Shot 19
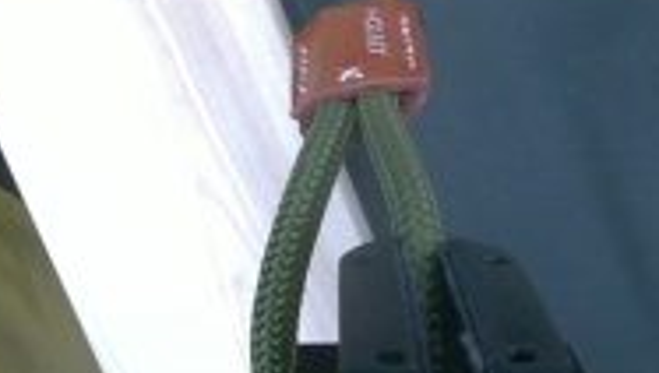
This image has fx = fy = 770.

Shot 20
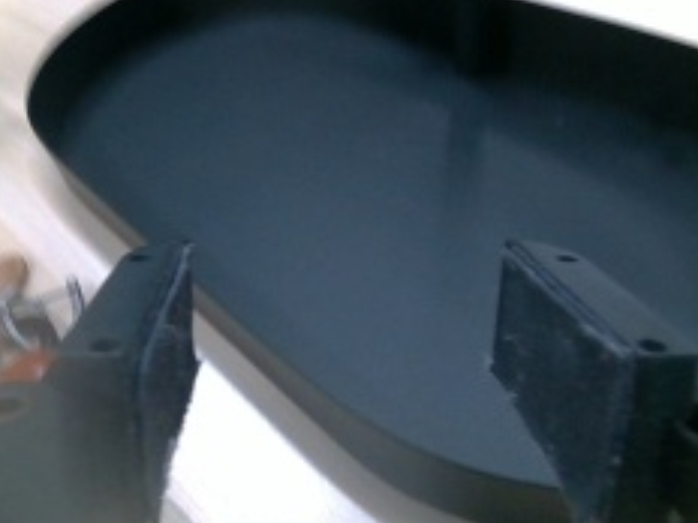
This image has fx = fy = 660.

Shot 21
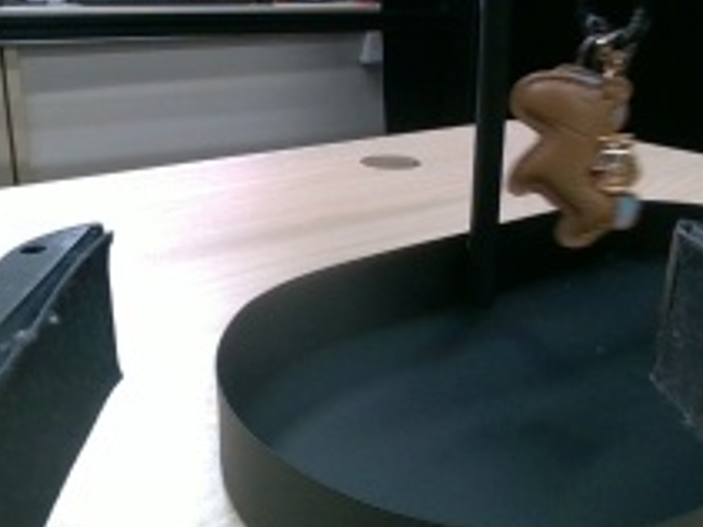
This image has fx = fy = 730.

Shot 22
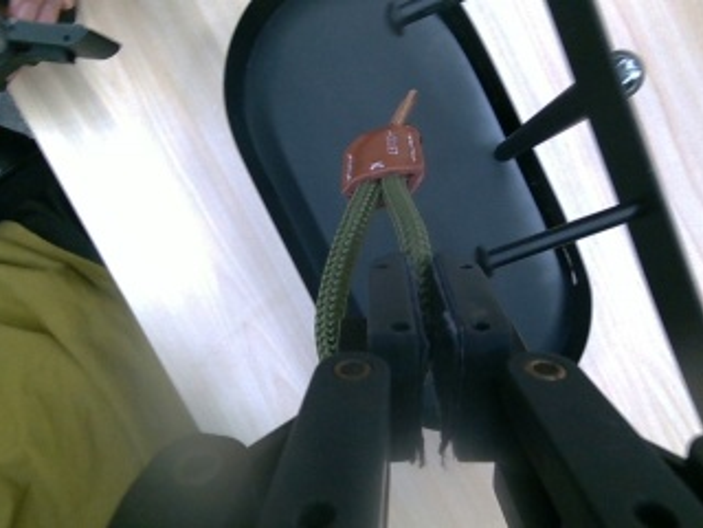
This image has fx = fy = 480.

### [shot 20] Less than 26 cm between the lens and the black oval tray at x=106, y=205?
yes

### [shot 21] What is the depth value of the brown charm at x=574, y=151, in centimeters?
approx. 25.1 cm

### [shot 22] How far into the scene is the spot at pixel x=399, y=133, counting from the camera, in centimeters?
approx. 14.5 cm

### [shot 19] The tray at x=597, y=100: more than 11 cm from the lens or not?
yes

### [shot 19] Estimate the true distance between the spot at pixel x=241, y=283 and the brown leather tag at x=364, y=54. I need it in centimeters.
approx. 17.5 cm

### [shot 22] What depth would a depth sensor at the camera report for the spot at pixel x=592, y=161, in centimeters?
approx. 28.5 cm

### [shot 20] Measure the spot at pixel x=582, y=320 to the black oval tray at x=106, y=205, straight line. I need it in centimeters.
approx. 16.0 cm

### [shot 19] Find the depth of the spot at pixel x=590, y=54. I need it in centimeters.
approx. 28.5 cm

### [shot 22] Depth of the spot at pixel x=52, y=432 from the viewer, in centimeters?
approx. 37.1 cm

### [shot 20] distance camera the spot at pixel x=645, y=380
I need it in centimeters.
approx. 7.0 cm

